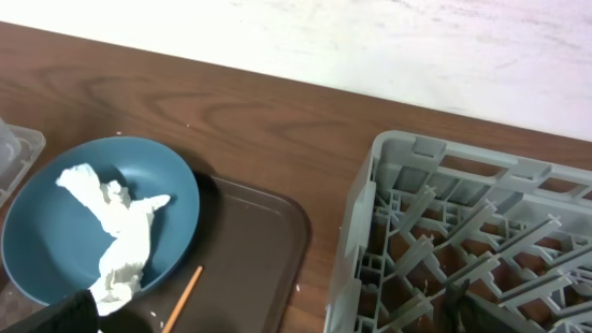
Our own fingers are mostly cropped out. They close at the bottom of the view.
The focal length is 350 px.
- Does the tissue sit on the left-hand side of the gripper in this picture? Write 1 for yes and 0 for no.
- 1
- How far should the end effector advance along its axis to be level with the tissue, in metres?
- 0.260 m
